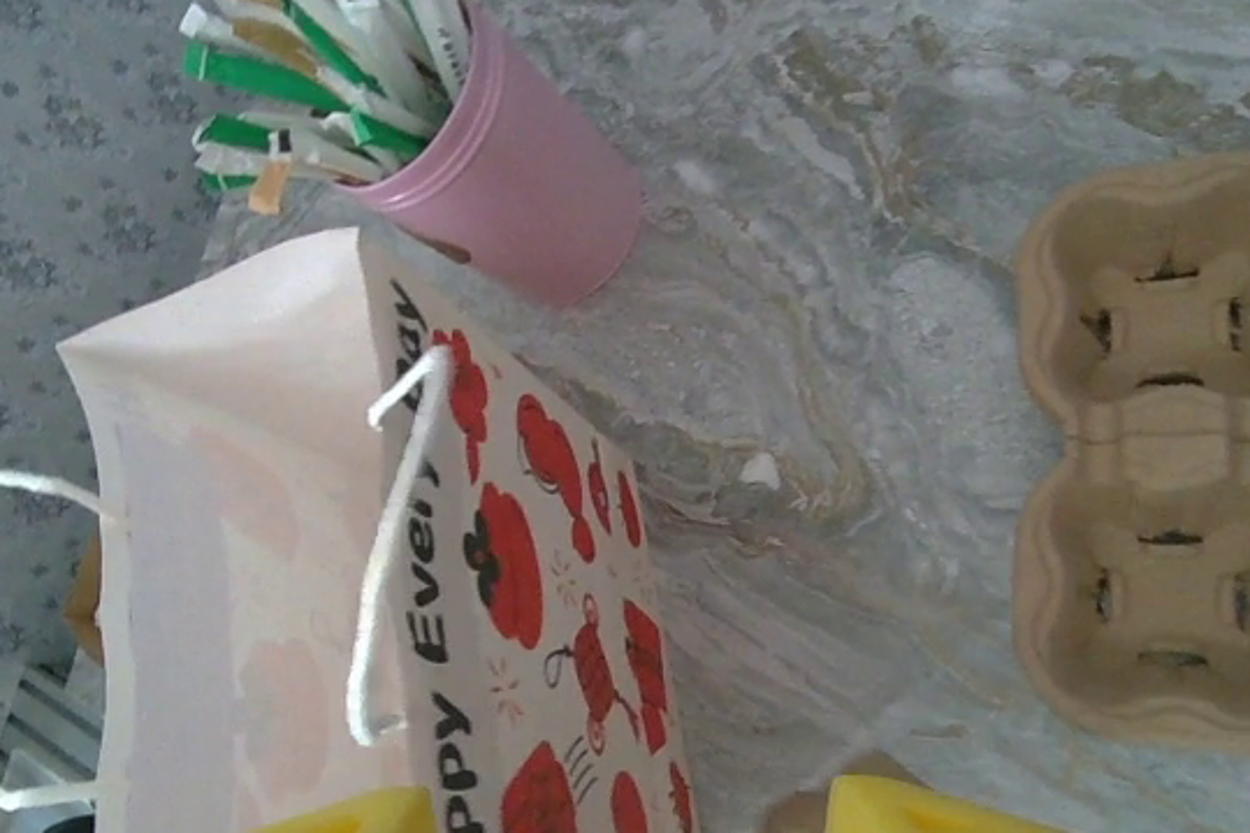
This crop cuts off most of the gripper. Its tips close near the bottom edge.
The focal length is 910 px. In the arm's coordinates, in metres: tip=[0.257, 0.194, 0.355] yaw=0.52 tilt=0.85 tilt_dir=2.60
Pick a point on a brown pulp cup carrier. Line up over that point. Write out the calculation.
Brown pulp cup carrier: at (1188, 555)
Going straight down, the gripper lands at: (1026, 753)
Error right in the picture ≈ 0.070 m
Error up in the picture ≈ 0.072 m
Picture right, in the arm's axes = (cos(yaw), sin(yaw)) = (cos(0.52), sin(0.52)) = (0.868, 0.497)
Picture up, in the arm's axes = (-sin(yaw), cos(yaw)) = (-0.497, 0.868)
Move = error right · picture right + error up · picture up = 0.070 · (0.868, 0.497) + 0.072 · (-0.497, 0.868) = (0.025, 0.097) m
New position = tip + move = (0.257, 0.194) + (0.025, 0.097) = (0.282, 0.291) m
Distance to move = √(0.025² + 0.097²) = 0.100 m
Lined up already (within 0.02 m)? 0.100 ≥ 0.02, so no
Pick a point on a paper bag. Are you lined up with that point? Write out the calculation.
Paper bag: at (244, 469)
Going straight down, the gripper lands at: (1026, 753)
Error right in the picture ≈ -0.186 m
Error up in the picture ≈ 0.092 m
Picture right, in the arm's axes = (cos(yaw), sin(yaw)) = (cos(0.52), sin(0.52)) = (0.868, 0.497)
Picture up, in the arm's axes = (-sin(yaw), cos(yaw)) = (-0.497, 0.868)
Move = error right · picture right + error up · picture up = -0.186 · (0.868, 0.497) + 0.092 · (-0.497, 0.868) = (-0.207, -0.013) m
New position = tip + move = (0.257, 0.194) + (-0.207, -0.013) = (0.050, 0.181) m
Distance to move = √((-0.207)² + (-0.013)²) = 0.207 m
Lined up (within 0.02 m)? 0.207 ≥ 0.02, so no
